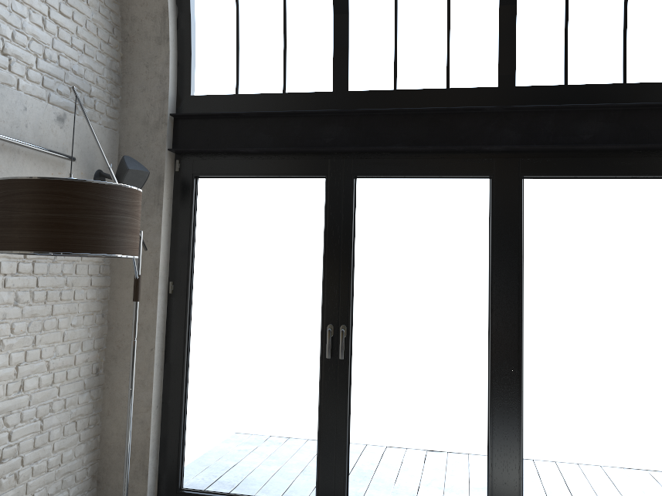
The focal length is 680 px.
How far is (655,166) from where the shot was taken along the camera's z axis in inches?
155

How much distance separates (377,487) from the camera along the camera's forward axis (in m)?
5.42

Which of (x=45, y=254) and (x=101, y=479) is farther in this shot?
(x=101, y=479)

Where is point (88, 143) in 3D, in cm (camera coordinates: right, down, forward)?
(-147, -63, 407)

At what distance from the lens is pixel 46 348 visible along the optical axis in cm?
376

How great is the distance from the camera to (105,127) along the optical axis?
168 inches

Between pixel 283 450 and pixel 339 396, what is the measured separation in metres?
2.42

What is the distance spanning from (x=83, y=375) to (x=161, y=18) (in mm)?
2311

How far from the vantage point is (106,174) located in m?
4.20

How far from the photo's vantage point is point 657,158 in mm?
3936

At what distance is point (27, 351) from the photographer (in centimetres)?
359

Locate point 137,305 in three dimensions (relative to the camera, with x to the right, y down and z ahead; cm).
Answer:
(-113, 34, 398)

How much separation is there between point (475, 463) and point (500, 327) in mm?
2592

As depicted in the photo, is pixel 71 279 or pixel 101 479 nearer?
pixel 71 279

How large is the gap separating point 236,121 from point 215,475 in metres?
2.88

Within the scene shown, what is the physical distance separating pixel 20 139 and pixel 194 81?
55.6 inches

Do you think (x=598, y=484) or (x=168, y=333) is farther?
(x=598, y=484)

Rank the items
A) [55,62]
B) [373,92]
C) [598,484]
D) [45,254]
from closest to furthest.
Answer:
[45,254]
[55,62]
[373,92]
[598,484]

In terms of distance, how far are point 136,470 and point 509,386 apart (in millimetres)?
2334

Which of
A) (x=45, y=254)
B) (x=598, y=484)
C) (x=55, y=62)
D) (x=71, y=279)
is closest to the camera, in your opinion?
(x=45, y=254)

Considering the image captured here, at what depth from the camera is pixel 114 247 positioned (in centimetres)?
250

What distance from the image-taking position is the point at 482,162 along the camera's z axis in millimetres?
4119

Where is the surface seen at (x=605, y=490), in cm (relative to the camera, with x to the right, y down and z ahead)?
(215, 190, 560)
